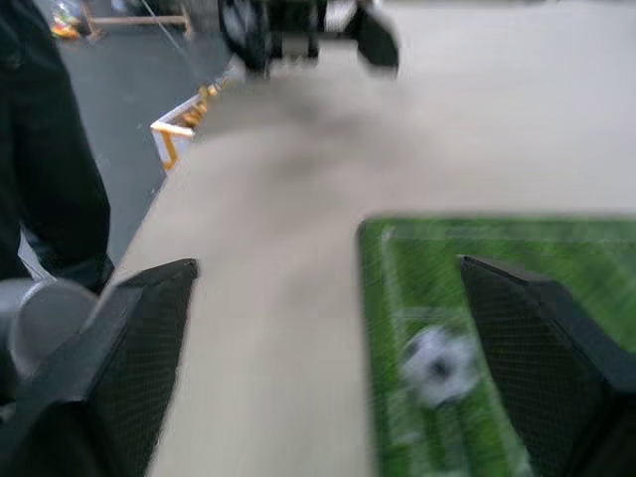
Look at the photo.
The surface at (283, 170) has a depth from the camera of 22.6 centimetres.
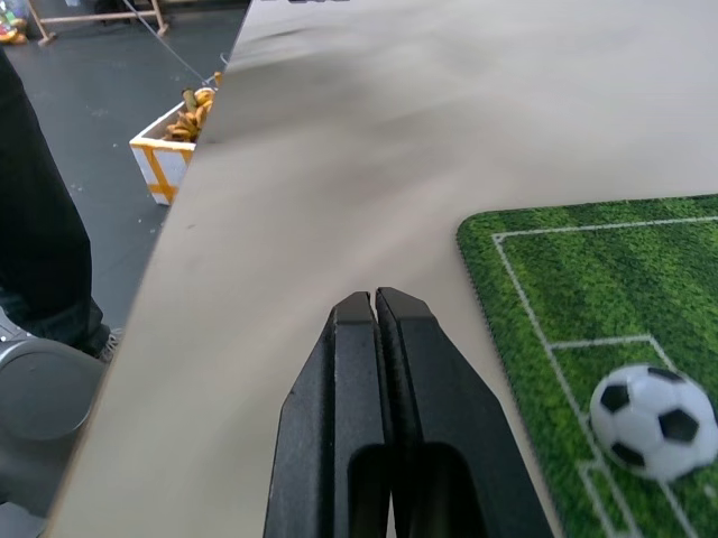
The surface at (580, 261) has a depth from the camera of 14.2 centimetres.
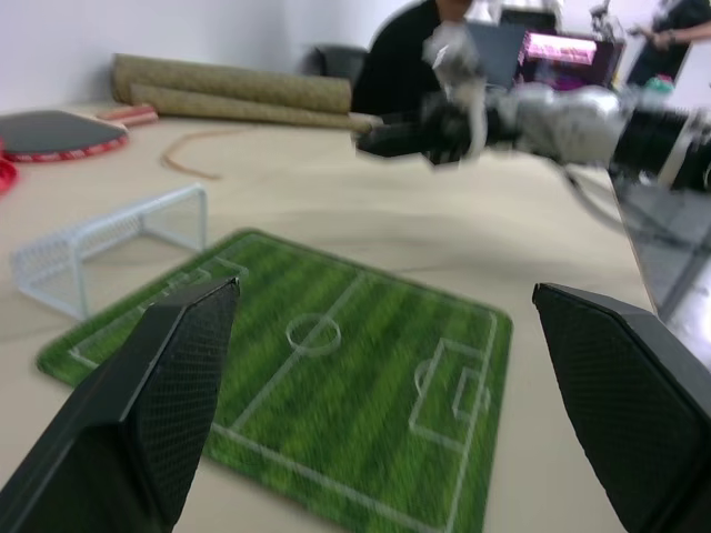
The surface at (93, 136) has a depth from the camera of 51.9 centimetres.
